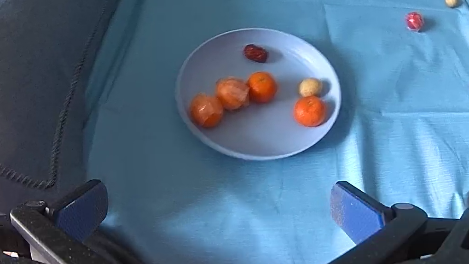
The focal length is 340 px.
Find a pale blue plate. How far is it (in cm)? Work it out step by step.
Location: (257, 133)
Edge pixels: (176, 94), (340, 94)
Size in pixels = 340 - 176 = 164 px
True size ~ 19.4 cm
Distance from the camera = focal length * true size / size in pixels = 340 * 19.4 / 164 = 40.2 cm
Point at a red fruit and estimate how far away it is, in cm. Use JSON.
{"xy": [413, 20], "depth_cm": 46.8}
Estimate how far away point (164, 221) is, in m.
0.330
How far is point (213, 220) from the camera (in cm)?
33.2
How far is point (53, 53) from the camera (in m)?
0.352
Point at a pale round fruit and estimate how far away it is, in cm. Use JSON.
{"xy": [311, 87], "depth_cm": 39.9}
